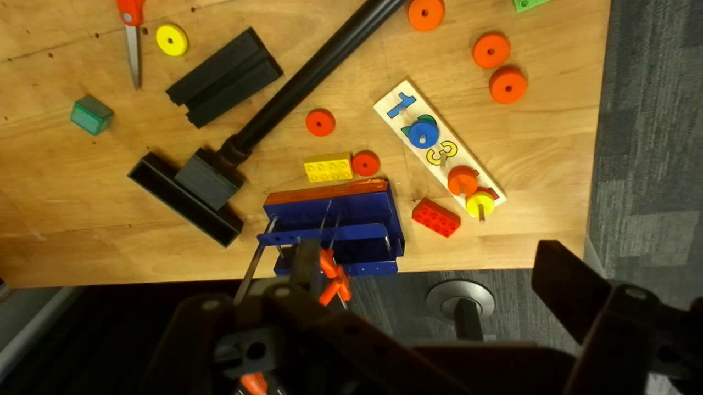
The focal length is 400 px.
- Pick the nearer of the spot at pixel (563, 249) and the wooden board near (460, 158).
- The spot at pixel (563, 249)
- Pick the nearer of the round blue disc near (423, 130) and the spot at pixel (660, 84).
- The round blue disc near (423, 130)
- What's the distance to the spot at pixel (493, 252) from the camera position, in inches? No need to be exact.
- 24in
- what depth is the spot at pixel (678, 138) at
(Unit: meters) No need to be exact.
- 1.28m
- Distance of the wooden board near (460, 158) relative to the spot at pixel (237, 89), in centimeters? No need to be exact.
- 30cm
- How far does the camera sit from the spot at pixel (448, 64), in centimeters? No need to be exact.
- 46cm
